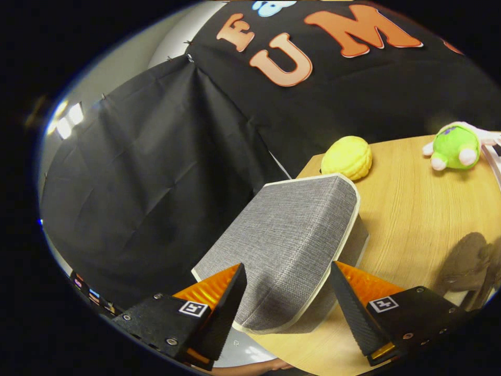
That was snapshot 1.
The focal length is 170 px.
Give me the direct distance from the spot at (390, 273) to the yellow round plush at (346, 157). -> Around 389 millimetres, point to point.
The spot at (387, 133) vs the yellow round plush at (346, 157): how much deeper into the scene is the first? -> It's 102 millimetres deeper.
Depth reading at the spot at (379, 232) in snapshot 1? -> The depth is 312 millimetres.
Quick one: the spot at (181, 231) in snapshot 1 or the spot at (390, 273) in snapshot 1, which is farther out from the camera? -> The spot at (181, 231) in snapshot 1 is further.
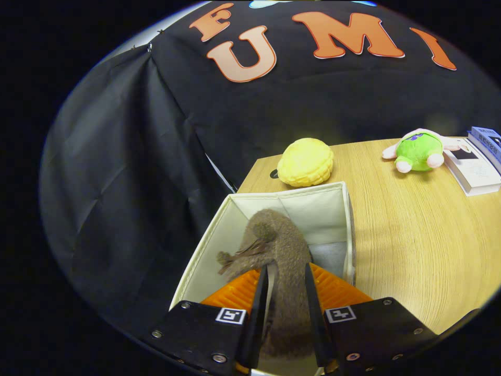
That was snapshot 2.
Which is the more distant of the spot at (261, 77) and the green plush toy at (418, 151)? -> The spot at (261, 77) is more distant.
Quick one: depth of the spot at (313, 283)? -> It's roughly 93 millimetres from the lens.
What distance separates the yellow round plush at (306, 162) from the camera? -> Approximately 409 millimetres.
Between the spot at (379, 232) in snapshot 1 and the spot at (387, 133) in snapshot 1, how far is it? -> Best guess: 556 millimetres.
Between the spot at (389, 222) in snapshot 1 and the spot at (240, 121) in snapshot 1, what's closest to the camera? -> The spot at (389, 222) in snapshot 1 is closer.
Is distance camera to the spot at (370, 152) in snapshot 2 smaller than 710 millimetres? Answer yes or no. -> yes
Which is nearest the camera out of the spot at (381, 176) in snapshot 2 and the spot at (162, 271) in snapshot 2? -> Looks like the spot at (381, 176) in snapshot 2.
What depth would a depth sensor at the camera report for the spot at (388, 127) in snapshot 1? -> Looks like 517 millimetres.
